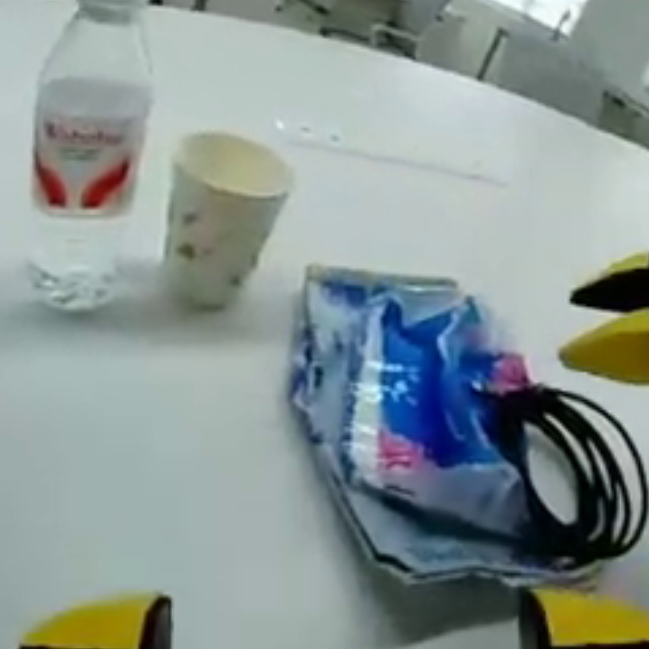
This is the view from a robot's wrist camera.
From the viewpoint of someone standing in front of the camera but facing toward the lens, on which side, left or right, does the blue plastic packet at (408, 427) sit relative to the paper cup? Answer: Left
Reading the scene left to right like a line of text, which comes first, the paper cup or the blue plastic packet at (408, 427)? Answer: The paper cup
